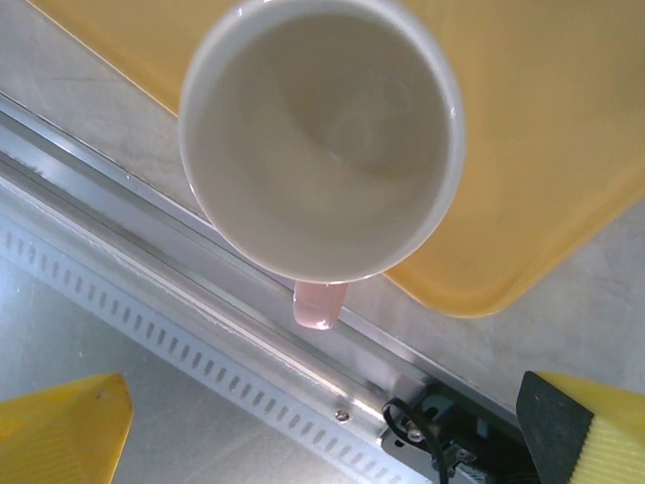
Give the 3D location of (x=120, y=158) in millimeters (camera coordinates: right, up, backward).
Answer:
(-126, 54, -251)

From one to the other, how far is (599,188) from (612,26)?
6.7cm

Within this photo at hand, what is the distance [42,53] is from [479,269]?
0.284m

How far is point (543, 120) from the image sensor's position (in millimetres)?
178

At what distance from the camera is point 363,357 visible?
258 millimetres

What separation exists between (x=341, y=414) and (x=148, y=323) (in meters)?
0.160

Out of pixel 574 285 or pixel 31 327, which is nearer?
pixel 574 285

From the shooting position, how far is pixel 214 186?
4.95 inches

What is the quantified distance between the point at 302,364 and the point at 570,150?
0.662 feet

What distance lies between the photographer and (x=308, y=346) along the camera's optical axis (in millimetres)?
267

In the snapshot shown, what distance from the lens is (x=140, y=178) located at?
9.93 inches

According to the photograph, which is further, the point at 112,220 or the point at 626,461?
the point at 112,220

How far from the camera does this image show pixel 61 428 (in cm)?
7.0

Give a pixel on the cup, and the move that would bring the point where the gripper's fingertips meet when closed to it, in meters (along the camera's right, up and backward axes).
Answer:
[323,136], offset (0.001, 0.091, -0.114)

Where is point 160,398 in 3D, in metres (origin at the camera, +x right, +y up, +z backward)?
(-0.134, -0.133, -0.337)

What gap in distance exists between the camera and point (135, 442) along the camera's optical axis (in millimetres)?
369

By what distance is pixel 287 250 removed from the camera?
132mm

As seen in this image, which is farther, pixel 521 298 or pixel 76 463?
pixel 521 298
